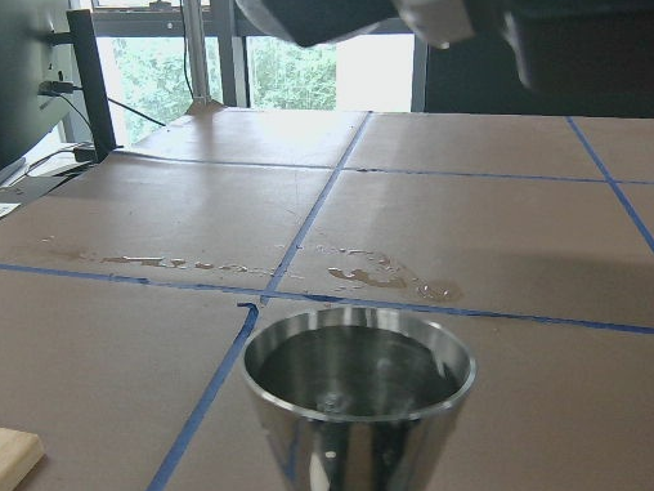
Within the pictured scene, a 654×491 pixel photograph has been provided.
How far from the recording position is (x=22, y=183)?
101.5 cm

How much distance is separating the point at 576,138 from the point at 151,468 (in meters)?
0.962

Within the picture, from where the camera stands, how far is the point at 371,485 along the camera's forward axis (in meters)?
0.192

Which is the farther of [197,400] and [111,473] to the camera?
[197,400]

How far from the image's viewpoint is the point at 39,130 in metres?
0.999

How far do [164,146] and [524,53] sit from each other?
3.397 ft

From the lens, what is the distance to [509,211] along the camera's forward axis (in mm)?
781

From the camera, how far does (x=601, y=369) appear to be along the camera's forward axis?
18.95 inches

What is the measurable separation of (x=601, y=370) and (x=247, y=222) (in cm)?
44.2

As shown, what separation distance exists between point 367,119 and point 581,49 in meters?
1.174

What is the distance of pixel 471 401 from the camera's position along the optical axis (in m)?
0.448

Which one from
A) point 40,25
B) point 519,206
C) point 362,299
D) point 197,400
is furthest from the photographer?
point 40,25

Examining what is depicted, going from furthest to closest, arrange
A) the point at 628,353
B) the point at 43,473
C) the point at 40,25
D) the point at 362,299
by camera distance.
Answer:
the point at 40,25
the point at 362,299
the point at 628,353
the point at 43,473

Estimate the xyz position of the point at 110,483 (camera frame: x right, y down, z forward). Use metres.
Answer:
(-0.138, 0.152, 0.376)

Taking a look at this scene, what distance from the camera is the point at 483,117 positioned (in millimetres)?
1247

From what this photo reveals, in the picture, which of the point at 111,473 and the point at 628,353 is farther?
the point at 628,353

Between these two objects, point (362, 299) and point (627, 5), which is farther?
point (362, 299)

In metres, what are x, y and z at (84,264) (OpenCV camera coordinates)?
(-0.269, 0.021, 0.654)

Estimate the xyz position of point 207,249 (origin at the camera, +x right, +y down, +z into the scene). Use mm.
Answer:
(-138, 4, 690)

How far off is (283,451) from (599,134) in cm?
107.8

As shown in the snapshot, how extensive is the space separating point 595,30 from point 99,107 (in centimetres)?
111.1

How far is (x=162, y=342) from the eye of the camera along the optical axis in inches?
20.46

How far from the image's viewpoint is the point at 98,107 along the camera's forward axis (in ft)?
3.551
